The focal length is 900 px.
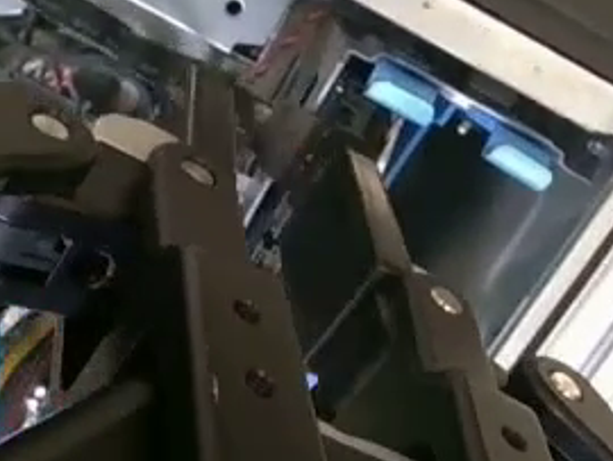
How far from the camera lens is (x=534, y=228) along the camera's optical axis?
0.798 feet

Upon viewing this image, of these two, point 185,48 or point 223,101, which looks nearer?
point 223,101

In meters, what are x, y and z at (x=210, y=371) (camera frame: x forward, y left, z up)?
(0.082, 0.009, -0.013)

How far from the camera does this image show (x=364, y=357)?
0.122 metres

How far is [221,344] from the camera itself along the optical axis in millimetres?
86

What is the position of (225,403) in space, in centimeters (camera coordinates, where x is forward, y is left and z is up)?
(8.0, 0.7, -1.5)

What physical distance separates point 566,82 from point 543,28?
0.013 metres

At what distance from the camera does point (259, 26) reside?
0.850ft

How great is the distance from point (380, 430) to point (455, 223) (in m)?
0.191

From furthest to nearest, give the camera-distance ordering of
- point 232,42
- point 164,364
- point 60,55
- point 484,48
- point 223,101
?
1. point 60,55
2. point 232,42
3. point 484,48
4. point 223,101
5. point 164,364

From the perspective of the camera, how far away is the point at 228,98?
0.480 ft

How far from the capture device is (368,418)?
4.46 inches

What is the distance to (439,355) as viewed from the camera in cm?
11.2

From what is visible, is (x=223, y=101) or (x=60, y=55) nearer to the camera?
(x=223, y=101)

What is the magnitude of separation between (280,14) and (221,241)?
0.166m

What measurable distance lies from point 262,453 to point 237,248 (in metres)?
0.033

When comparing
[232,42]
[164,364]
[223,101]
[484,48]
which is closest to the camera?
[164,364]

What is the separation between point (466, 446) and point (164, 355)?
0.032m

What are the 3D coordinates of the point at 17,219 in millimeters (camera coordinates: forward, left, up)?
(102, 33, 1)

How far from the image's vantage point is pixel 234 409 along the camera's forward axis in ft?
0.261

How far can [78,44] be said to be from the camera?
335mm
